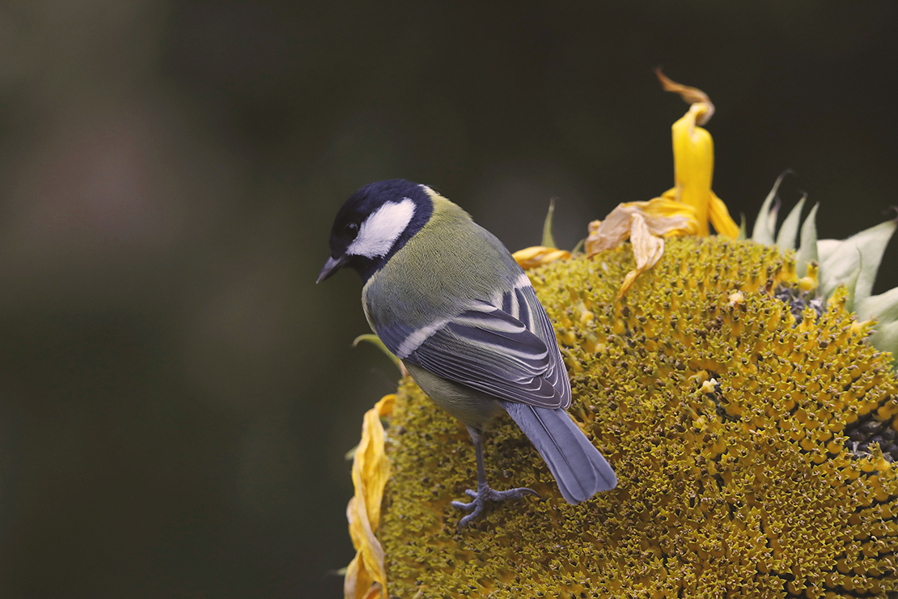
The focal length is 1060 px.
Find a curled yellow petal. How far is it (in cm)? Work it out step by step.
Pixel: (696, 161)
Edge pixels: (658, 69), (707, 235)
Size in the image = sqrt((707 - 658)**2 + (235 - 69)**2) = 173 px
True size ~ 5.7 cm
Depth = focal length * true size / size in the image = 1060 * 5.7 / 173 = 34.9 cm
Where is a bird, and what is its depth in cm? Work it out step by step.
Pixel: (464, 329)
Edge pixels: (365, 187), (586, 499)
Size in the image = sqrt((586 - 365)**2 + (499 - 187)**2) = 382 px
True size ~ 10.6 cm
Depth = focal length * true size / size in the image = 1060 * 10.6 / 382 = 29.4 cm
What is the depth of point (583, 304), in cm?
30.4
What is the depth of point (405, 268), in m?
0.31
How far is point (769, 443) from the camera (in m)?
0.26
